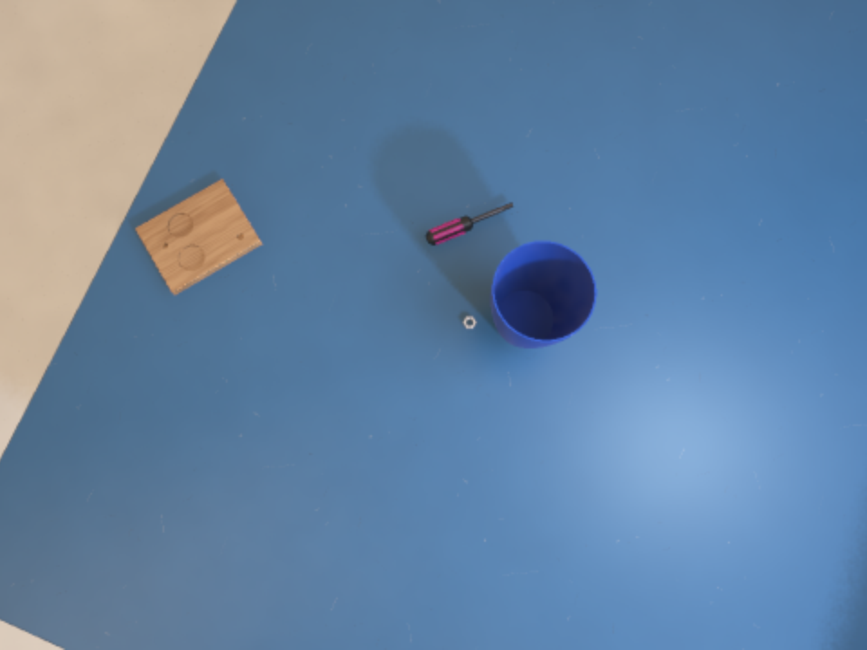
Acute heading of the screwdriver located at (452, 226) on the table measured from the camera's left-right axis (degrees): 24°
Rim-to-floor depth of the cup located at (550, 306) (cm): 10.0 cm
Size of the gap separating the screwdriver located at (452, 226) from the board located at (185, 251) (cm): 14.6 cm
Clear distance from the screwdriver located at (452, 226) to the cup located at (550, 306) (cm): 6.4 cm
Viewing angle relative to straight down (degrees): 11°
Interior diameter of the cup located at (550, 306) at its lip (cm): 7.5 cm
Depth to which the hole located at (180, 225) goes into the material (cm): 0.5 cm
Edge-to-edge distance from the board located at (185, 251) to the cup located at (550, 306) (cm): 21.3 cm
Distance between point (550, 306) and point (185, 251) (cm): 32.7 cm
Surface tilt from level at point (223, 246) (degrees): 0°
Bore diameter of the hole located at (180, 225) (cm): 2.3 cm
